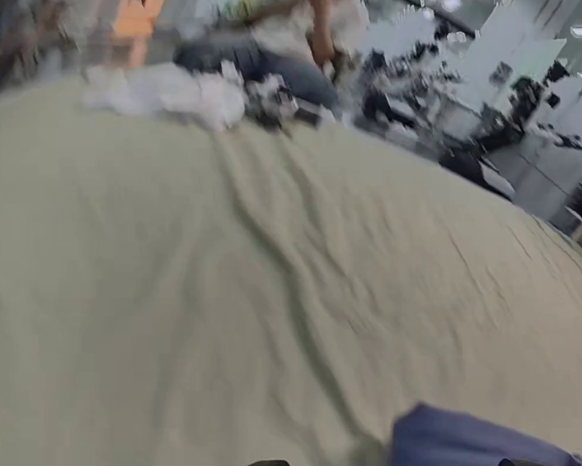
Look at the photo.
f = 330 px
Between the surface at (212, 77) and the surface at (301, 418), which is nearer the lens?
The surface at (301, 418)
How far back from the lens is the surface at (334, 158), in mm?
About 658 mm
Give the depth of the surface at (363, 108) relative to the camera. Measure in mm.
About 3982 mm
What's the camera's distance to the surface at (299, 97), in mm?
About 1067 mm
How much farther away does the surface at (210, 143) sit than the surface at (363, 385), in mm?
About 303 mm
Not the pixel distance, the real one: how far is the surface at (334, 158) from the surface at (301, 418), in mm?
About 542 mm
